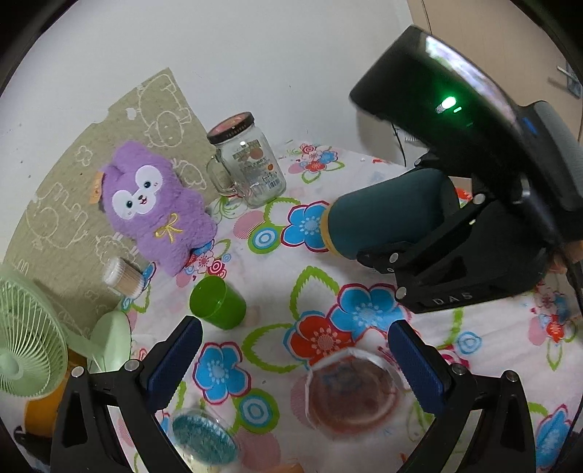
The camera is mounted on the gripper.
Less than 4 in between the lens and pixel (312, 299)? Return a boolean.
false
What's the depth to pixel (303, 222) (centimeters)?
30.6 cm
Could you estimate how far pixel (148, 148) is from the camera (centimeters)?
29.5 cm
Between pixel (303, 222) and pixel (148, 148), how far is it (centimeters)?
29.8 cm
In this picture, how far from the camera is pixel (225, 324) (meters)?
0.235 m
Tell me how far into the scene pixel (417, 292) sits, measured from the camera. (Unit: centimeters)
9.9 cm
